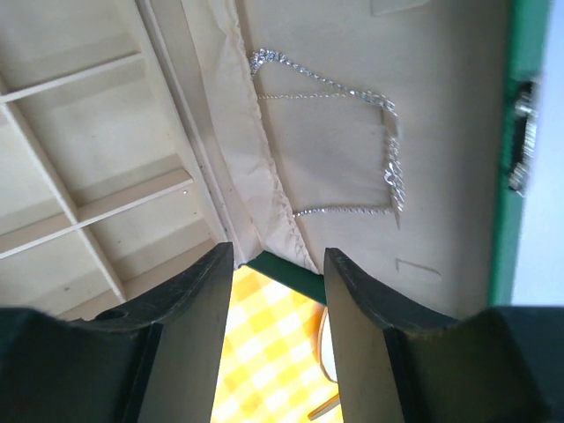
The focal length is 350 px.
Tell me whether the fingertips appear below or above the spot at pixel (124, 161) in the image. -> The fingertips appear below the spot at pixel (124, 161) in the image.
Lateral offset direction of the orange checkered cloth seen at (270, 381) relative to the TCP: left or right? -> The orange checkered cloth seen at (270, 381)? left.
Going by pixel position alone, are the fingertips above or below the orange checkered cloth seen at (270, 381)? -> The fingertips appear above the orange checkered cloth seen at (270, 381) in the camera image.
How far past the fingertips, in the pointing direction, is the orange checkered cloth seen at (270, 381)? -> 2.4 centimeters or so.
